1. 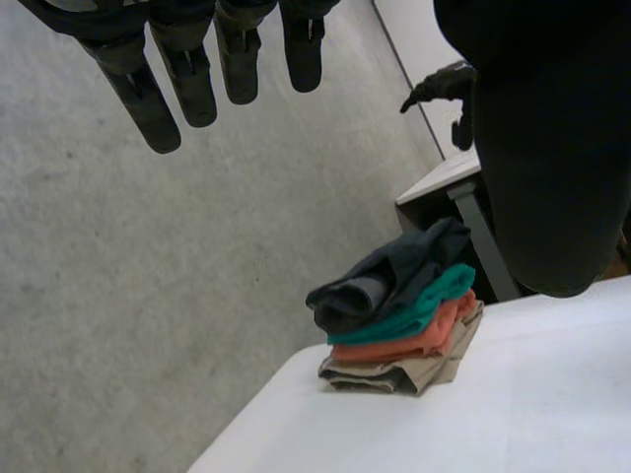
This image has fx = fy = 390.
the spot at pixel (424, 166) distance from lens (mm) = 2322
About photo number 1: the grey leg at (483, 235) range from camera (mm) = 1620
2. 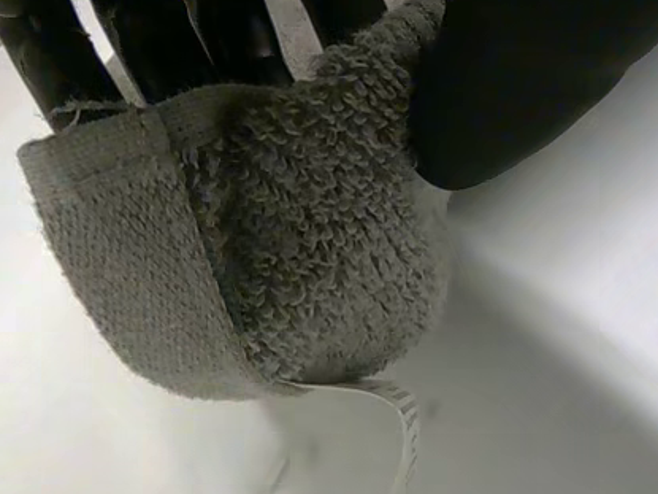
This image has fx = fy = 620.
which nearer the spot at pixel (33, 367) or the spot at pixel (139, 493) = spot at pixel (139, 493)
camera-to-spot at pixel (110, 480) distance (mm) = 245
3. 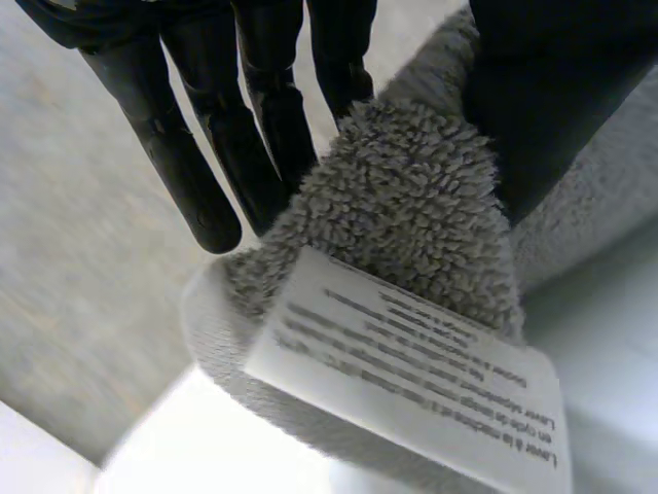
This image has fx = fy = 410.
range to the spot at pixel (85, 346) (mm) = 556
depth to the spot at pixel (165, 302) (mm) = 587
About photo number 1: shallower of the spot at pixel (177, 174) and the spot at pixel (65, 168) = spot at pixel (65, 168)
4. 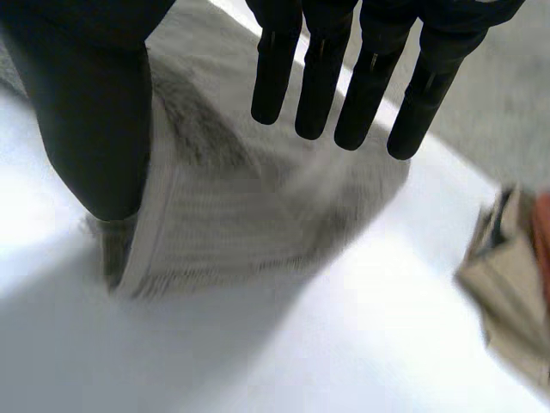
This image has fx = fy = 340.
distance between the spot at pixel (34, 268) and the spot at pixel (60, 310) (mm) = 19
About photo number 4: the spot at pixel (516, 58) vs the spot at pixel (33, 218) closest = spot at pixel (33, 218)
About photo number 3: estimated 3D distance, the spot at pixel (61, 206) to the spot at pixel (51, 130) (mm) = 99
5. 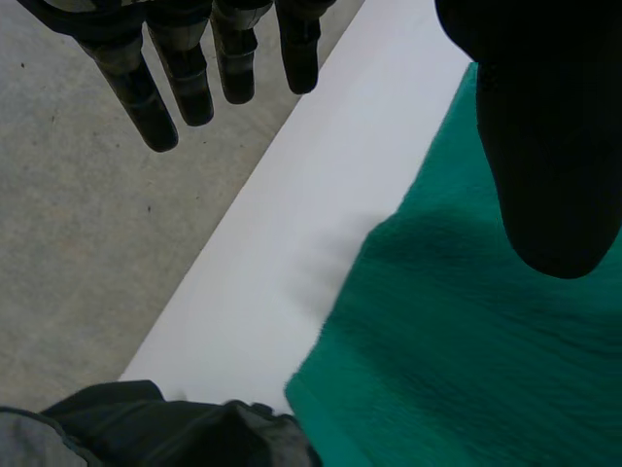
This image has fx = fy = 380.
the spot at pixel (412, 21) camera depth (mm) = 439
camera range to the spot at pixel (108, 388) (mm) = 294
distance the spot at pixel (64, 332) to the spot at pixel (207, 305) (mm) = 236
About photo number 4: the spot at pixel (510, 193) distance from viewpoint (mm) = 355
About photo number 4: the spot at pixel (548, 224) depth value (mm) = 279
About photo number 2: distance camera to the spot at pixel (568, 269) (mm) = 220
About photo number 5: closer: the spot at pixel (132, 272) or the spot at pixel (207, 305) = spot at pixel (207, 305)
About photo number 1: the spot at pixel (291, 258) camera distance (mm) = 1086
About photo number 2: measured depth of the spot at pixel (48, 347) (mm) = 299
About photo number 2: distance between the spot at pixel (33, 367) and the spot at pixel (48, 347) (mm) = 11
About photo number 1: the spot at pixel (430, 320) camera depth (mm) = 553
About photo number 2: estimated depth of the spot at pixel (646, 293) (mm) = 209
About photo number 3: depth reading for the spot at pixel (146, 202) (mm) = 568
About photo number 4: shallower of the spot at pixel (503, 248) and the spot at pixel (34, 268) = spot at pixel (34, 268)
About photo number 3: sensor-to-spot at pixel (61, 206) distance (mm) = 534
